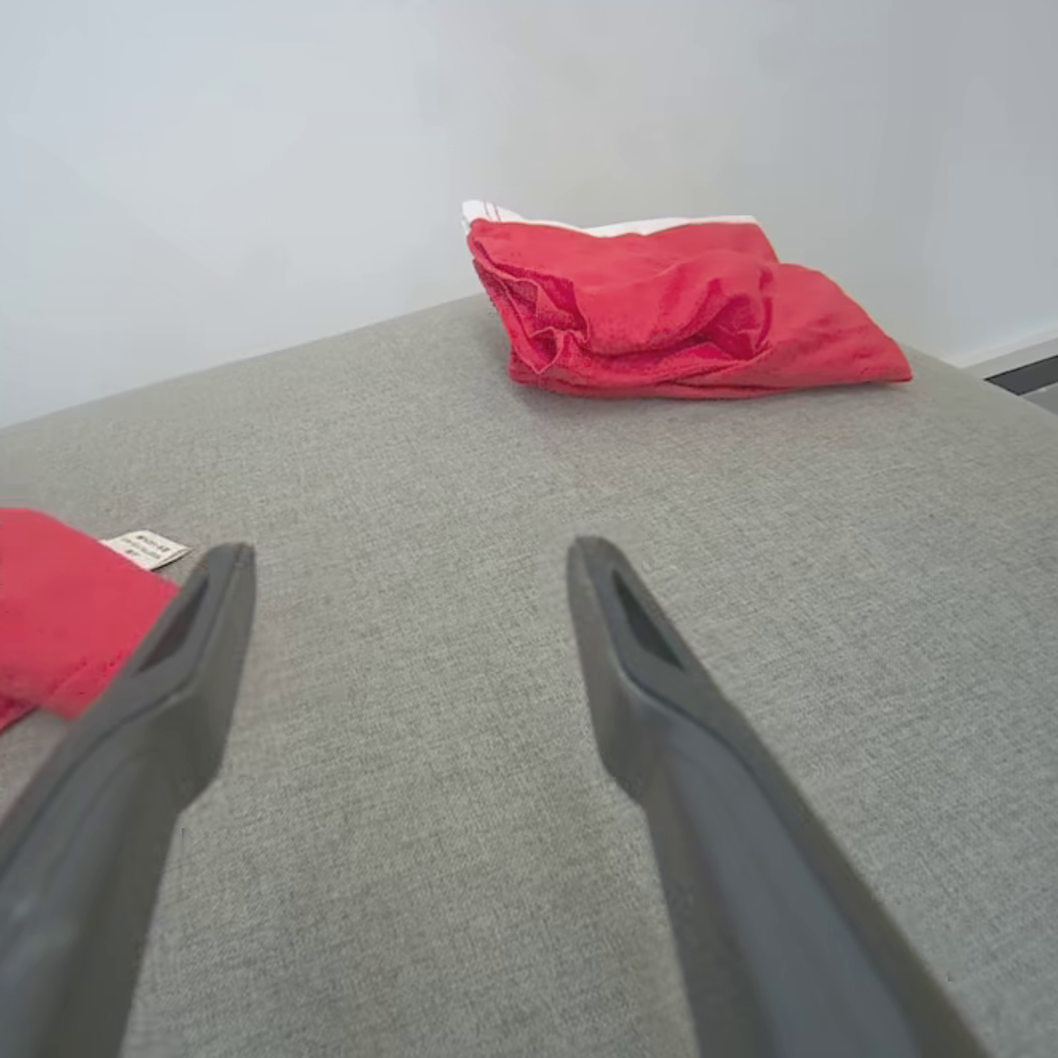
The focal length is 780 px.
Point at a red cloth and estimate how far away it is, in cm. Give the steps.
Location: (647, 313)
Endpoints: (496, 307), (864, 312)
Size in pixels = √((864 − 496)² + (312 − 307)²) = 368 px
Actual size ≈ 15.5 cm
Depth = focal length × actual size / size in pixels = 780 × 15.5 / 368 = 32.9 cm
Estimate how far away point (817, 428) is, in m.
0.296
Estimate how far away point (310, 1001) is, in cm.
15.9
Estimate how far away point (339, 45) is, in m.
0.546
